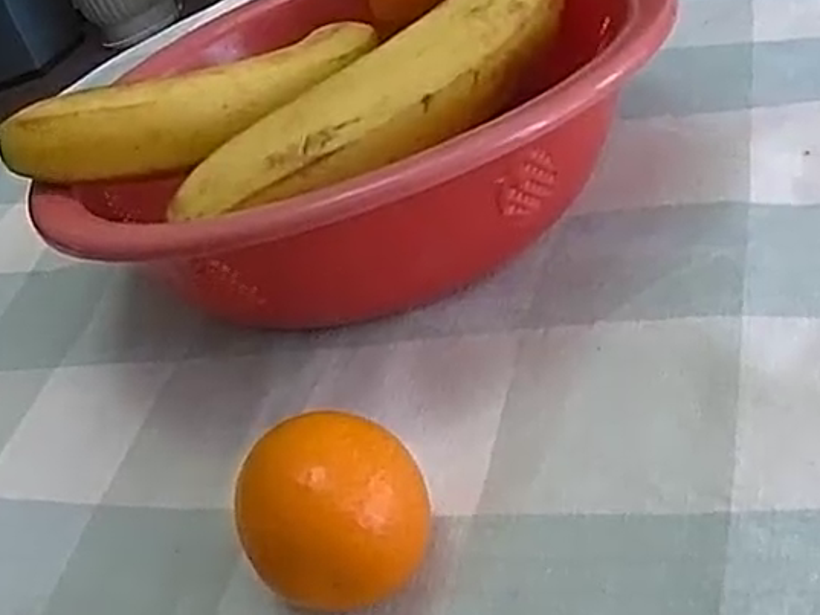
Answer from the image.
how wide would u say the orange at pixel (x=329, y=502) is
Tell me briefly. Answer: Close to 38 mm.
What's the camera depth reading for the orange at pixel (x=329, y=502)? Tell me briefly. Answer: Around 167 mm.
